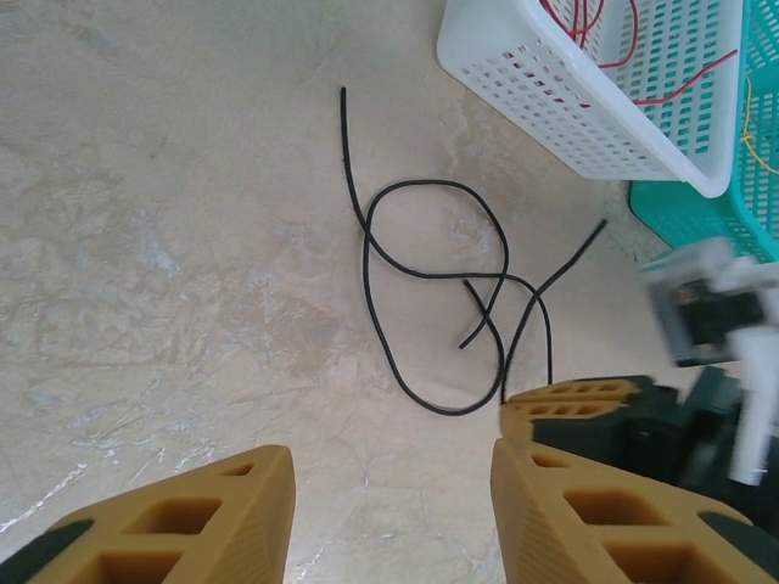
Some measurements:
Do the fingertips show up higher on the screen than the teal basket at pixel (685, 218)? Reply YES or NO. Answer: NO.
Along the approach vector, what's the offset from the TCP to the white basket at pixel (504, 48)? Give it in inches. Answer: 9.8 inches from the fingertips.
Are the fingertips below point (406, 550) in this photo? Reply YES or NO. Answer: NO.
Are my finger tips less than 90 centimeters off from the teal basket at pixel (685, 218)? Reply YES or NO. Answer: YES
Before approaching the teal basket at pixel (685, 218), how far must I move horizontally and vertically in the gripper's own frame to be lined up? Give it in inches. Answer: In the tool frame, pointing the fingers straight at the teal basket at pixel (685, 218) calls for a shift of 10.8 inches to the right and 2.4 inches down.
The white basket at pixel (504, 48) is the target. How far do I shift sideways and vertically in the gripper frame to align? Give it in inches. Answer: It's 2.7 inches to the right and 3.1 inches up in the gripper's frame.
